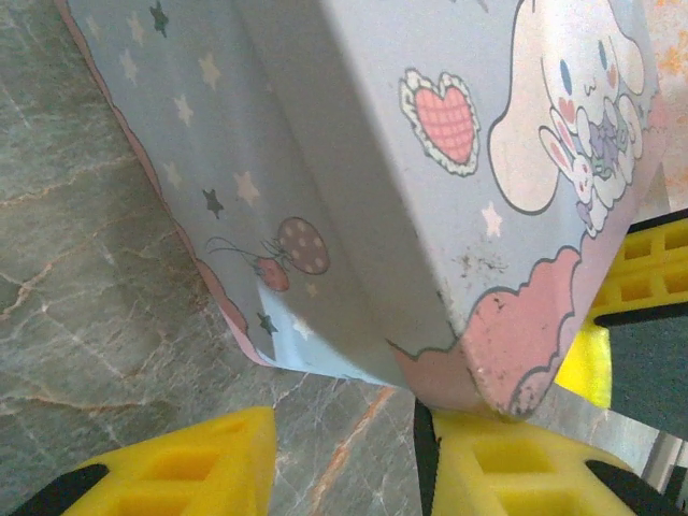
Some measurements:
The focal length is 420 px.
Now find how far the spot at <531, 396> is from the spot at <489, 172>. In metres, please. Leave out the unit.
0.038
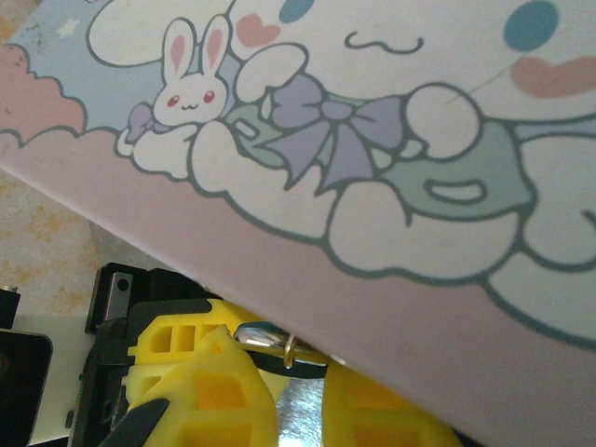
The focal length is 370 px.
Now find how far the spot at <90, 342> is from the spot at <15, 184>. In metres, please. Leave out the unit.
0.515
